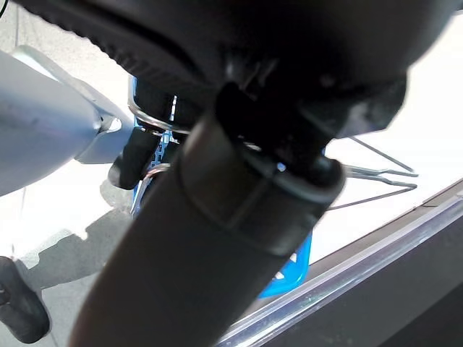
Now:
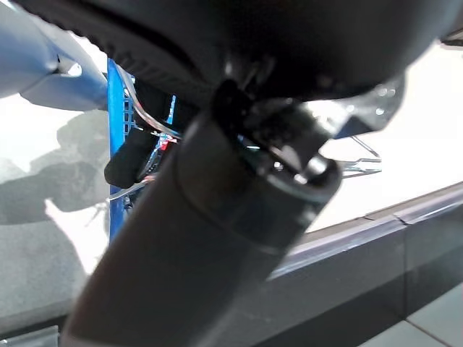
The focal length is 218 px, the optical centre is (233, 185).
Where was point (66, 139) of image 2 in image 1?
[109, 194]
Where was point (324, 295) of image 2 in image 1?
[406, 302]
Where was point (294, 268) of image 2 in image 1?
[364, 277]
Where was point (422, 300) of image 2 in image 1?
out of view
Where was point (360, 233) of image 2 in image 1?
[426, 223]
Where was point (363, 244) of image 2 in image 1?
[435, 235]
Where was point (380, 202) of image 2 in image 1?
[436, 185]
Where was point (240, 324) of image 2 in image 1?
out of view
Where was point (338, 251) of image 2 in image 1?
[409, 248]
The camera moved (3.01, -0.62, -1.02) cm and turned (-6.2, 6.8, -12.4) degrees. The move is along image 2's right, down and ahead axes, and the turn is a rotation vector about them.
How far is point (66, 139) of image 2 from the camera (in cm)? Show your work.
Match in image 1: (109, 194)
Lens distortion: small
Without the rotation = (109, 194) rotated by (6.2, -6.8, 12.4) degrees = (75, 138)
Disparity in x = 75 − 66 = 9 px, too small to triangulate
Estimated depth ≈ 43.8 cm
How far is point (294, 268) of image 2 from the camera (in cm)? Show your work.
Match in image 1: (364, 277)
Lens distortion: small
Without the rotation = (364, 277) rotated by (6.2, -6.8, 12.4) degrees = (309, 267)
Disparity in x = 309 − 294 = 15 px
Pixels from centre = 309 − 233 = 76 px
Depth = (focal length × move right − pixels from centre × move ahead) / disparity = (218 × 3.01 − 76 × (-1.02)) / 15 = (656.18 − (-77.52)) / 15 = 733.7 / 15 = 48.9 cm
